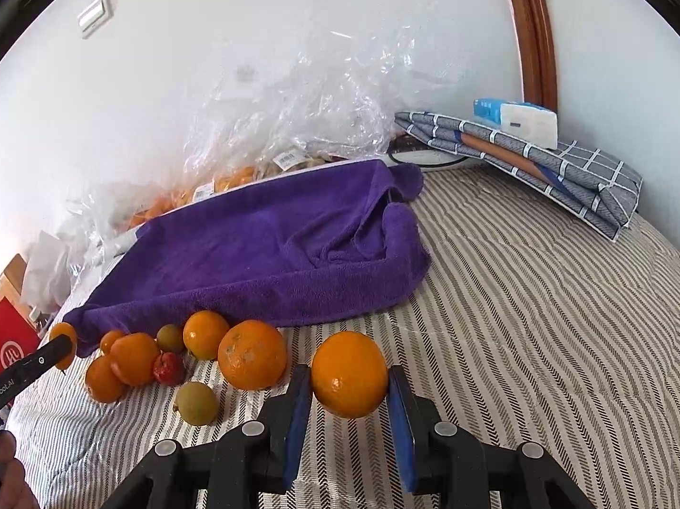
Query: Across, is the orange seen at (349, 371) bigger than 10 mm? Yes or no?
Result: Yes.
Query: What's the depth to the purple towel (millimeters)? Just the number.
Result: 242
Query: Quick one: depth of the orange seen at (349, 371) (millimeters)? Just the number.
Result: 104
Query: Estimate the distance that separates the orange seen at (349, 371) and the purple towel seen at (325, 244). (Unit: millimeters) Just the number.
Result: 156
